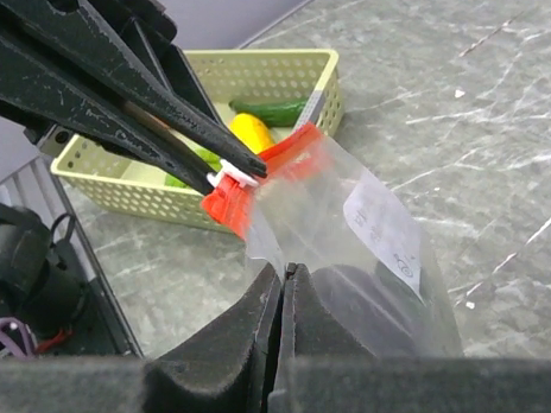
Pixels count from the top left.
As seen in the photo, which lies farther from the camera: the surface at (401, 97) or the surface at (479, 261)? surface at (401, 97)
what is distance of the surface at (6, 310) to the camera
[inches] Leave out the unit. 18.6
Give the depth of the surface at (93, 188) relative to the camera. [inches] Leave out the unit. 23.3
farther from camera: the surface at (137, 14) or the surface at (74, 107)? surface at (137, 14)
